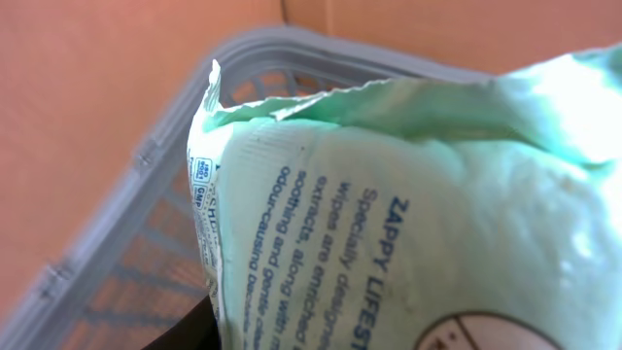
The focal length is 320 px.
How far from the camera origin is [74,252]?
0.732 ft

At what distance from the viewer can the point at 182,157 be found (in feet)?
0.927

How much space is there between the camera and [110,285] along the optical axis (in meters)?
0.253

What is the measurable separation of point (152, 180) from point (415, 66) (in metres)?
0.242

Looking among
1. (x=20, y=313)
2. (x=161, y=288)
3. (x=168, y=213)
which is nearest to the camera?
(x=20, y=313)

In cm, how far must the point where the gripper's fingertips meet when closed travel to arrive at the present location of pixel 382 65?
23.1

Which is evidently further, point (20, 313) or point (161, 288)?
point (161, 288)

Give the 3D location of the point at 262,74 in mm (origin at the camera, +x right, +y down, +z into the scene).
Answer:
(-50, -103, 320)

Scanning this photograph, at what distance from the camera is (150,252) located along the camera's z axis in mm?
283

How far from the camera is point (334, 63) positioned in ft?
0.951

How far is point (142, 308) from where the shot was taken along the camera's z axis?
297 mm

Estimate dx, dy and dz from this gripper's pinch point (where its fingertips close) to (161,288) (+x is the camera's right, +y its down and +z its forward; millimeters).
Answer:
(-149, 78, 218)

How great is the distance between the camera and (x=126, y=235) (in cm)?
25.3

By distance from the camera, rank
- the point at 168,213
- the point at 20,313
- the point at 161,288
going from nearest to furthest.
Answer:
1. the point at 20,313
2. the point at 168,213
3. the point at 161,288

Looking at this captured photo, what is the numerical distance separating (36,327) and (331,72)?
298 mm

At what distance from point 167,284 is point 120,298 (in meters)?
0.056

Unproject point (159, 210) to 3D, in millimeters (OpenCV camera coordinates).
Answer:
(-134, 31, 278)

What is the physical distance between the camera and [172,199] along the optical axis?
0.288 m

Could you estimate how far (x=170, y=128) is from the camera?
26.4 cm

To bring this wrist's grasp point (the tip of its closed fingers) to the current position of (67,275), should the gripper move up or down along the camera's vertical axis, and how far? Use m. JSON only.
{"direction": "down", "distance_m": 0.036}

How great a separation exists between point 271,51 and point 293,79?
3.6 centimetres

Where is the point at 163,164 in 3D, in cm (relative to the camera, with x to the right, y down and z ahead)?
(-12.6, -0.9, 26.7)

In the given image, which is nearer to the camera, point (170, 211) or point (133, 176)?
point (133, 176)

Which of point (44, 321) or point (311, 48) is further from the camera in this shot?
point (311, 48)

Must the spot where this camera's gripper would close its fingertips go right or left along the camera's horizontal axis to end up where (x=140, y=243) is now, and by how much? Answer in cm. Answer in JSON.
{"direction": "left", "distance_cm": 14.6}

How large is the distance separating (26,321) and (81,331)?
1.59 inches
